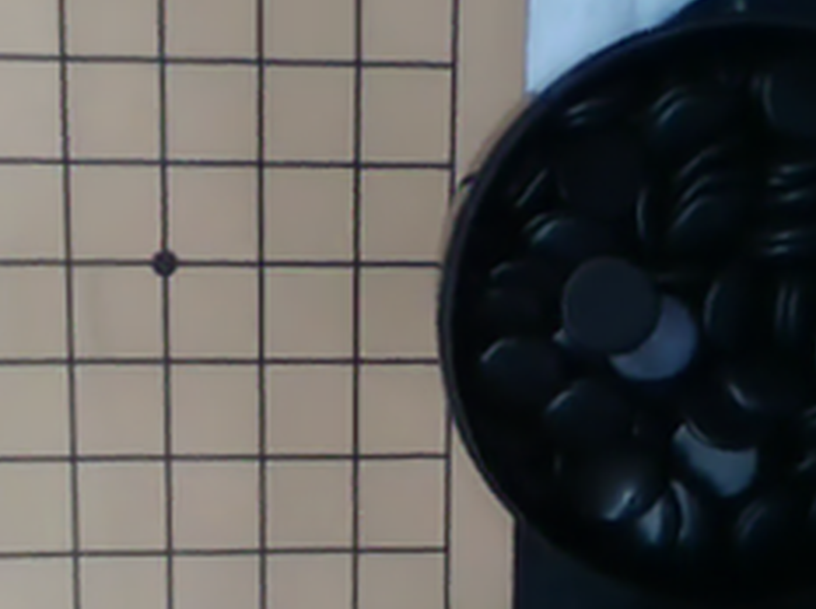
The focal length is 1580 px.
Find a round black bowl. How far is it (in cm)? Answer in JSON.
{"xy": [740, 159], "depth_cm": 33.8}
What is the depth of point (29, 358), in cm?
37.2
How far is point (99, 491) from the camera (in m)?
0.378
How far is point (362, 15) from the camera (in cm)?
36.4
